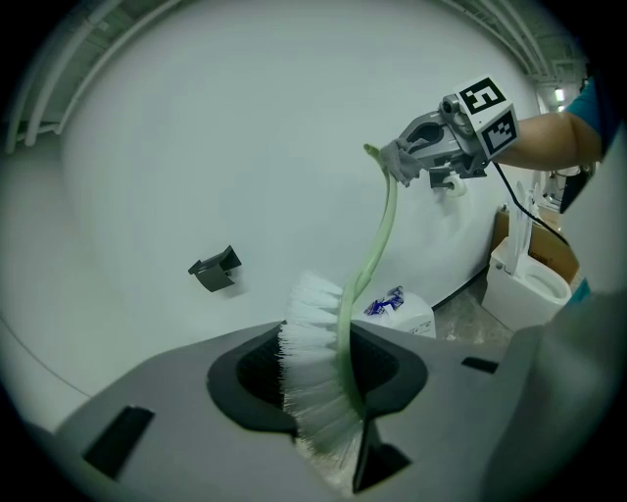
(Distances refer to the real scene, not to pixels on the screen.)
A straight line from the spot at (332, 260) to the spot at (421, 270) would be 23 inches long.
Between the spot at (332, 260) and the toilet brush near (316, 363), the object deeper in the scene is the spot at (332, 260).
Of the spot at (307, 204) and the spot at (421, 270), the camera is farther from the spot at (421, 270).
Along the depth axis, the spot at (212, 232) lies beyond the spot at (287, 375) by 18 inches.
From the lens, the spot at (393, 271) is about 29 inches away.
